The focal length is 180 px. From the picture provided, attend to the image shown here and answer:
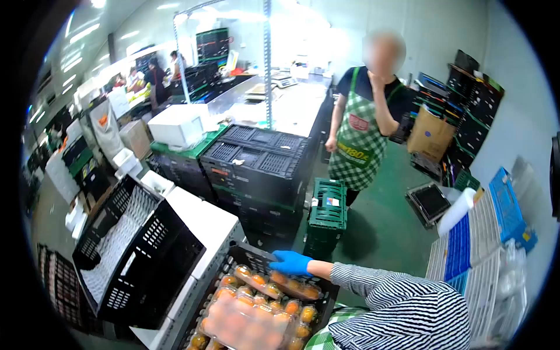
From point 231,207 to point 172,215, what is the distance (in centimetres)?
85.4

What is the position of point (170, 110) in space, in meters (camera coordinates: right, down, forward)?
(-0.982, -0.536, 1.116)

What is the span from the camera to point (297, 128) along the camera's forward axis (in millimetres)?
1378

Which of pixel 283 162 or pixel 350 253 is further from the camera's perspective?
pixel 350 253

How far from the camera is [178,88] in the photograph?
2854 millimetres

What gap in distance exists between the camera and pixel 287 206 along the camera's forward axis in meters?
1.08

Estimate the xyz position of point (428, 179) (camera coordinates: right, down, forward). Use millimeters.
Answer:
(2258, 44, 2333)

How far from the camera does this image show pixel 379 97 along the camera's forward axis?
0.74 m

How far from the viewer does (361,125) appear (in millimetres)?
971

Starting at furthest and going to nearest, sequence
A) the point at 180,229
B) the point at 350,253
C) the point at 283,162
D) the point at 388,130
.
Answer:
the point at 350,253, the point at 283,162, the point at 388,130, the point at 180,229

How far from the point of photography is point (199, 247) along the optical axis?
77.1 cm

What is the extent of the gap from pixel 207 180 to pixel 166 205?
715 mm

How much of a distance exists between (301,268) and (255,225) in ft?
3.63

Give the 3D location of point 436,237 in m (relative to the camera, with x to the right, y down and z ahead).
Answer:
(1.884, 0.790, 1.663)

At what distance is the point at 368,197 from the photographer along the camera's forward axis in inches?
91.16

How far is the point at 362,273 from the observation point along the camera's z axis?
0.34 metres

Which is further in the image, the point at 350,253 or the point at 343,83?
the point at 350,253

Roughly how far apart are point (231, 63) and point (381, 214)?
14.263 feet

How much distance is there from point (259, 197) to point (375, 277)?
90.9 centimetres

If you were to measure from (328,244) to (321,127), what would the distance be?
1.66 meters

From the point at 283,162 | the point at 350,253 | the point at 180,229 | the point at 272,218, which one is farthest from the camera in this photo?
the point at 350,253

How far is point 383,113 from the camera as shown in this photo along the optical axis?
0.77 metres
